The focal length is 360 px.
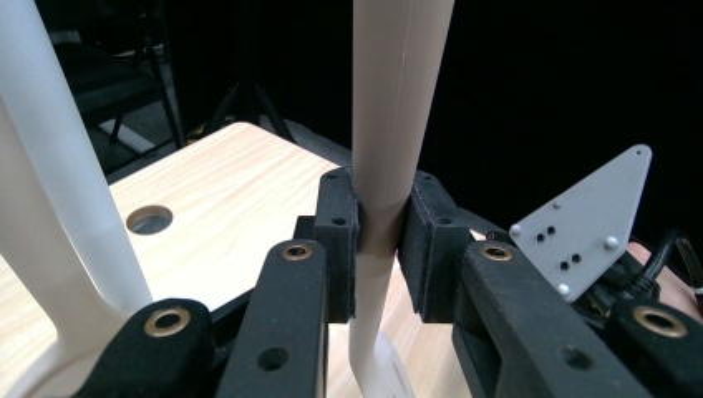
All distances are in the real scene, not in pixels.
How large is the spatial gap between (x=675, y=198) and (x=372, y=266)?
4.338 ft

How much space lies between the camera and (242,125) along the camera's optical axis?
0.61 m

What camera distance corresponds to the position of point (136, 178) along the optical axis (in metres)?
0.47

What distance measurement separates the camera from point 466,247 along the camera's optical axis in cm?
7.9

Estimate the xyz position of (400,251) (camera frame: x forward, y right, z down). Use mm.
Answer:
(110, 15, 16)

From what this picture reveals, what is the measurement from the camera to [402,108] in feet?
0.25

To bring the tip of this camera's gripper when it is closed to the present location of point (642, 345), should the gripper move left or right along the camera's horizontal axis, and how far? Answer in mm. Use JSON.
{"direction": "right", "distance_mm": 35}

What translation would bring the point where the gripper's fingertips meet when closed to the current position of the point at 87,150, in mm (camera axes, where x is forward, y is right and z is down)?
(14, -103, -19)

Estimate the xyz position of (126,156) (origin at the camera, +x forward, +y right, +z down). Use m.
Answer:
(1.428, -0.896, -0.171)

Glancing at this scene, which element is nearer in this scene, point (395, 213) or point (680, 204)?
point (395, 213)

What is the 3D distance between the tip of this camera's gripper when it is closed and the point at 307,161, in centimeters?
46.6

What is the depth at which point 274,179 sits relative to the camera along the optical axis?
1.707ft

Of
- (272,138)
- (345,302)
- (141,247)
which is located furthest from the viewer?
(272,138)

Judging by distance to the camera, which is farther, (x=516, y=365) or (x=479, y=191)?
(x=479, y=191)

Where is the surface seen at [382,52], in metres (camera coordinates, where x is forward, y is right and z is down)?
(0.068, 0.006, -0.028)

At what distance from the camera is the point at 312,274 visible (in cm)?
6.9

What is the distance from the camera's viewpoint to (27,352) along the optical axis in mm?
298

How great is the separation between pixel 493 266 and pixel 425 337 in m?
0.33

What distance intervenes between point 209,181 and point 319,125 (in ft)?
3.79

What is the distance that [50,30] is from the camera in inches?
32.21

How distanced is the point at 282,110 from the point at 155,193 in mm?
1275

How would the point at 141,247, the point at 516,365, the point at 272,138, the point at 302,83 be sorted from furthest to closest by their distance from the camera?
the point at 302,83, the point at 272,138, the point at 141,247, the point at 516,365

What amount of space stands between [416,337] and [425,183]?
0.31 m

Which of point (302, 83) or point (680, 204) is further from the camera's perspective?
point (302, 83)

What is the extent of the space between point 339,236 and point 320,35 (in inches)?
55.83

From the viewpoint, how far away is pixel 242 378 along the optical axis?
47 millimetres

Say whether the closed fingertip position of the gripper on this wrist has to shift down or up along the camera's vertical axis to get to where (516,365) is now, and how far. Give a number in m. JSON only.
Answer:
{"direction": "down", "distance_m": 0.023}
